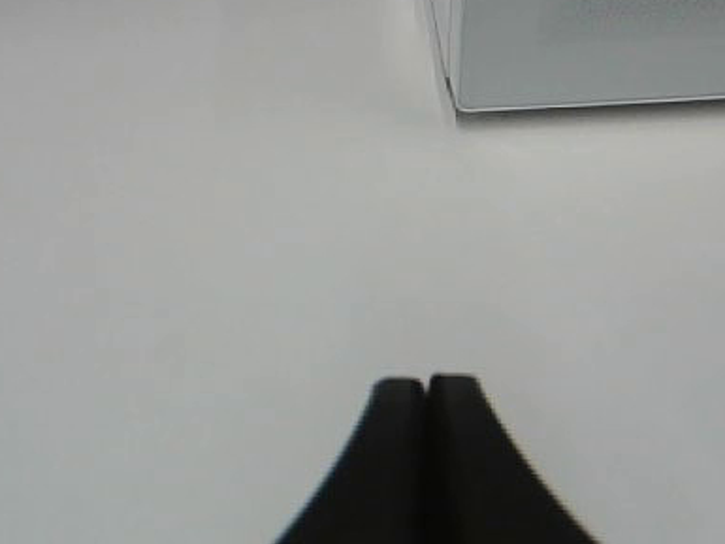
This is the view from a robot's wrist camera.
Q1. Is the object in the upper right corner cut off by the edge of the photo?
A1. Yes, it's cut off.

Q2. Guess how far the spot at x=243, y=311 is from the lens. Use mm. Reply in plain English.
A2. Relative to the camera, the spot at x=243, y=311 sits at a depth of 315 millimeters.

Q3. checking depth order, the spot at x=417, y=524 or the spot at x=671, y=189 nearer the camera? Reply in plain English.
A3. The nearer to the camera, of the spot at x=417, y=524 and the spot at x=671, y=189, is the spot at x=417, y=524.

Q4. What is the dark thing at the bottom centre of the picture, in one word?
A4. Gripper

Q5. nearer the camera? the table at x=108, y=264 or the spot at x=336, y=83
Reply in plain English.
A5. Depth-wise, of the table at x=108, y=264 and the spot at x=336, y=83, the nearer is the table at x=108, y=264.

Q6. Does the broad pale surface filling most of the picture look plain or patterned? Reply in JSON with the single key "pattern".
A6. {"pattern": "plain"}

